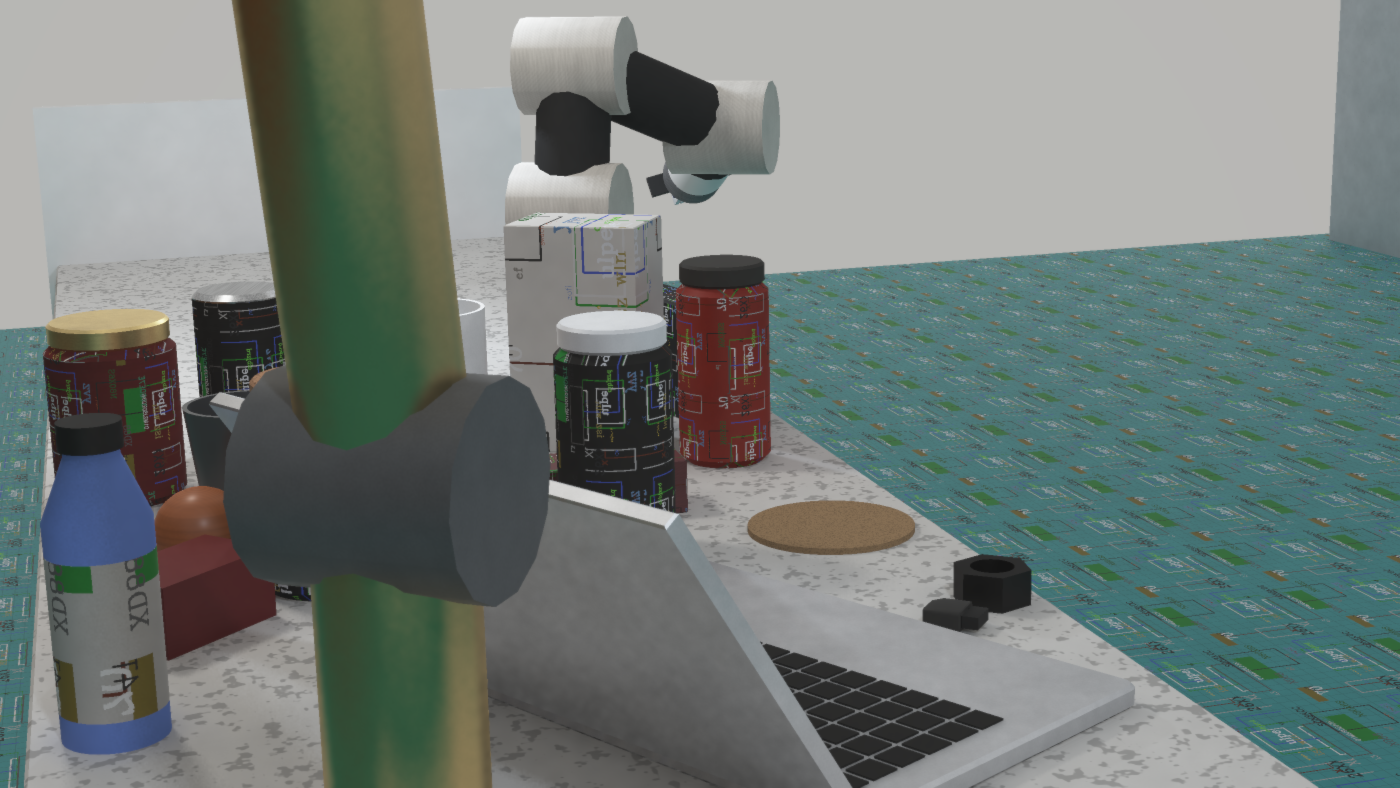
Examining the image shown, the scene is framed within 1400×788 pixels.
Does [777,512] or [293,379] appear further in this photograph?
[777,512]

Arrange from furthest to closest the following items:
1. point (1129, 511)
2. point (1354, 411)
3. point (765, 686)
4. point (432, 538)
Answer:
point (1354, 411) > point (1129, 511) > point (765, 686) > point (432, 538)

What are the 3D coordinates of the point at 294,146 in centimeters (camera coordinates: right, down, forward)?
(-12.2, -7.5, 61.4)

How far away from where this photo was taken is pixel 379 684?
66.7cm

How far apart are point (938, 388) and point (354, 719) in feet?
12.879

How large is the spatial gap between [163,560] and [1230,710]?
1886 millimetres

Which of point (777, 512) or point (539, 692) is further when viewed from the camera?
point (777, 512)

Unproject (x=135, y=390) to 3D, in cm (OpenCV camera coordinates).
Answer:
(-36.9, -0.2, 133.0)

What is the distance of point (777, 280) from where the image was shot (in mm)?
5949

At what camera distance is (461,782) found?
0.684 metres

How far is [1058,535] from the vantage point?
3.449 meters

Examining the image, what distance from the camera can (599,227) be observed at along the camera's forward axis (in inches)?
56.10

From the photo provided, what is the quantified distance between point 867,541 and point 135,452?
0.487m

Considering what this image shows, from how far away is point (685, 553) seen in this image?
73.7 cm

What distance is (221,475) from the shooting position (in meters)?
1.235

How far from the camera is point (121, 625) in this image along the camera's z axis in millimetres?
937

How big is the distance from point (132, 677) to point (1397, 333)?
4.540 m
